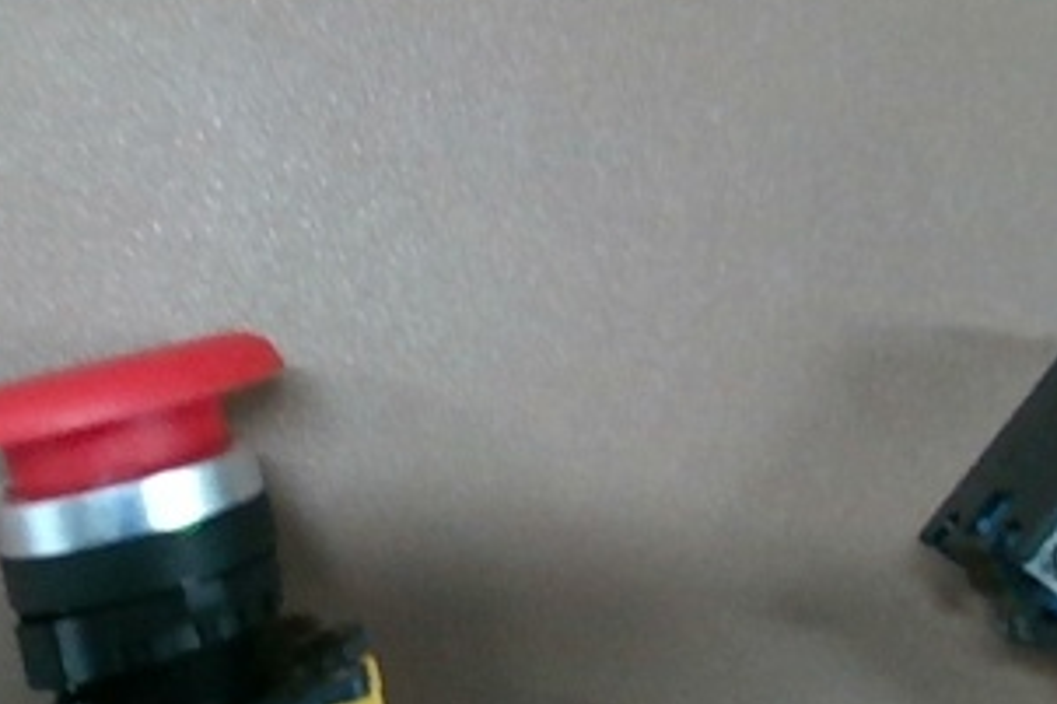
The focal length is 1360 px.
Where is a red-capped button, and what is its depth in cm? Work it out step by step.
Pixel: (124, 418)
Edge pixels: (94, 366), (122, 482)
Span in the image = √((122 - 94)² + (482 - 366)²) = 119 px
Real span ≈ 1.2 cm
Depth = focal length · real span / span in the image = 1360 · 1.2 / 119 = 13.7 cm
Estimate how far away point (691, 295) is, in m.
0.164
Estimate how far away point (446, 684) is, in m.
0.163
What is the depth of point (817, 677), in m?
0.163
